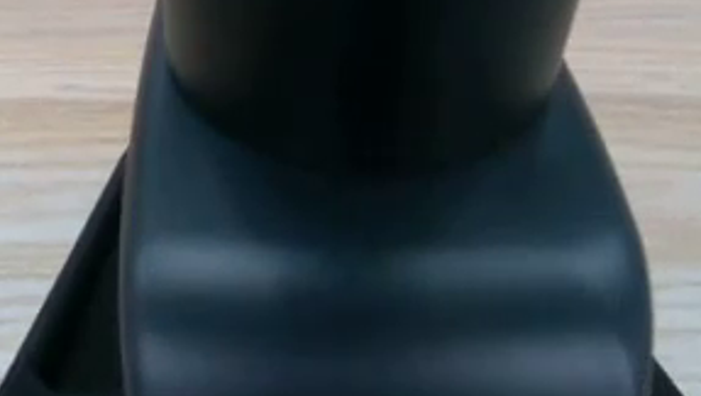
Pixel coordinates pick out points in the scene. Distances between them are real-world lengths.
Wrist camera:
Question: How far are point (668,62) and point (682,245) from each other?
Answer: approximately 7.0 centimetres

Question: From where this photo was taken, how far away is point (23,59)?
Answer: approximately 21.5 centimetres

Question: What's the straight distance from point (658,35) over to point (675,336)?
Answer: approximately 10.8 centimetres

